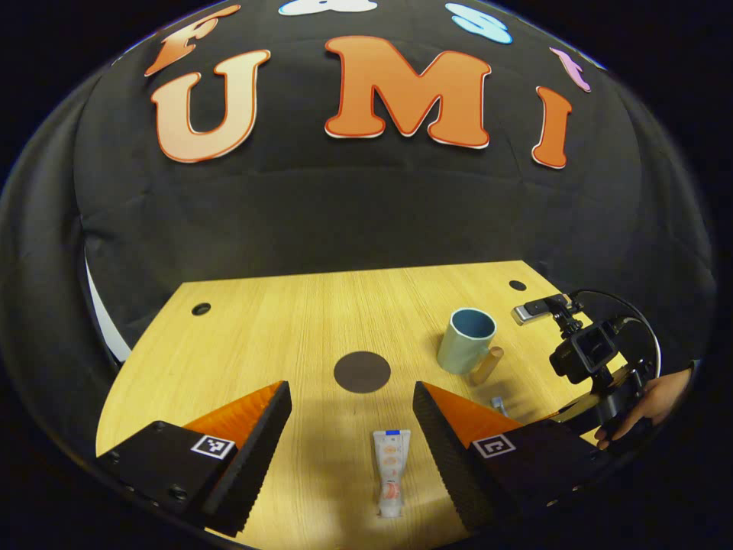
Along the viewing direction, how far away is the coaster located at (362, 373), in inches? 12.5
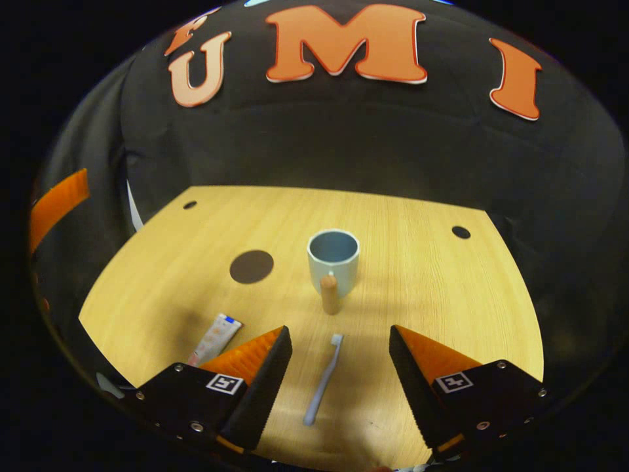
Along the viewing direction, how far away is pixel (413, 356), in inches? 3.4
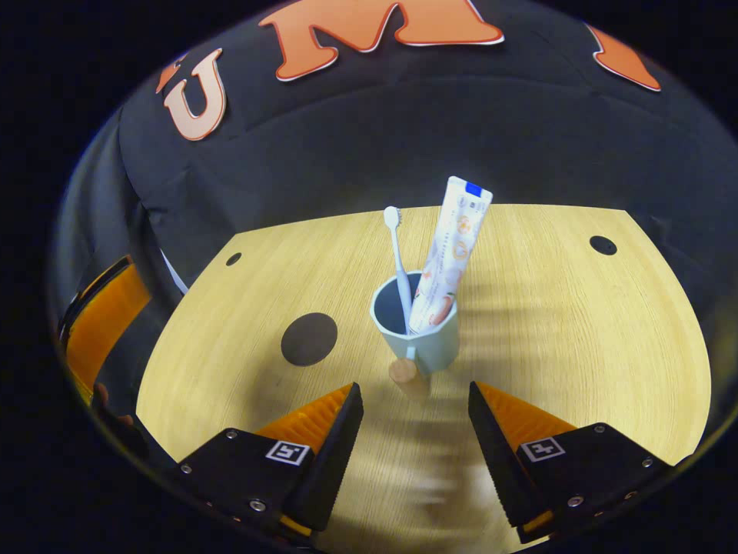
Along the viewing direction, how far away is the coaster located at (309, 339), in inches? 12.7
